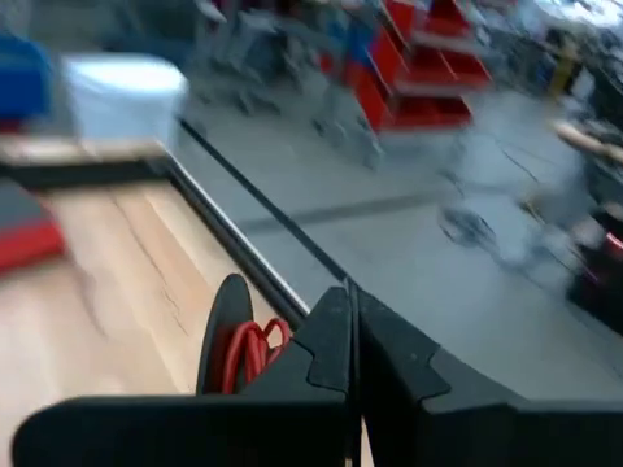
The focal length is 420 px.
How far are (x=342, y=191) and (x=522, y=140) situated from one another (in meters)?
3.028

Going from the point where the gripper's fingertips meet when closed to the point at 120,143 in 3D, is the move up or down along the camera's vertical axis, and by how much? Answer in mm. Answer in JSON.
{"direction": "up", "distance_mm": 183}

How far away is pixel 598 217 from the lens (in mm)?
2069

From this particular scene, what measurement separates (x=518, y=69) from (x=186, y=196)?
5.549 metres

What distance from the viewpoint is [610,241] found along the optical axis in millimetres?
1981

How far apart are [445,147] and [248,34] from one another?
202.1 cm

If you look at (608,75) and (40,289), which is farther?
(608,75)

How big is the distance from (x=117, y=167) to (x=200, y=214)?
0.537ft

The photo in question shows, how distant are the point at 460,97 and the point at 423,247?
178.0 cm

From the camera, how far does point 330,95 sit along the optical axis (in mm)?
3413

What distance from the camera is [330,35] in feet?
11.068

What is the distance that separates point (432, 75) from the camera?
297.8 cm

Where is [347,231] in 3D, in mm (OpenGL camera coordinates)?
(188, 10, -2214)

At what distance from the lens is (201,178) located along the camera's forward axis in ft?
7.765

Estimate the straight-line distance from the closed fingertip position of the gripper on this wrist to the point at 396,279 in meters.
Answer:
1.883

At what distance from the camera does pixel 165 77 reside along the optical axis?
167.7 centimetres

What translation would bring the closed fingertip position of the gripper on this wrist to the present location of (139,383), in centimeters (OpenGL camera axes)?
(-16.6, -11.6, -26.8)

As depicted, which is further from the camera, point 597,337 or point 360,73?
point 360,73

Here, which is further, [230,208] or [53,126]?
[53,126]

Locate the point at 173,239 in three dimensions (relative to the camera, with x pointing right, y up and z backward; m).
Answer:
(-0.188, -0.008, -0.570)

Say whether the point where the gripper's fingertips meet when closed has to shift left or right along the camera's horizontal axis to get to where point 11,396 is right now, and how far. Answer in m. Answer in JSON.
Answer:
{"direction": "left", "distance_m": 0.257}

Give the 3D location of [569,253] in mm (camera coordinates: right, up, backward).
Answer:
(1614, -126, -2608)

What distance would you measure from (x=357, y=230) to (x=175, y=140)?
135.1 cm

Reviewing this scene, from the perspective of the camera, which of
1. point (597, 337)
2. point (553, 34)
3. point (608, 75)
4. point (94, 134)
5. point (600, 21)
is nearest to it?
point (94, 134)

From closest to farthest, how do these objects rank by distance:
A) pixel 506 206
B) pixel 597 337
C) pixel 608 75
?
pixel 597 337, pixel 608 75, pixel 506 206

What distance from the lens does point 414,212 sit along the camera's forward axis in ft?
8.533

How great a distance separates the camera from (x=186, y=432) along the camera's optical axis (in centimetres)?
3.5
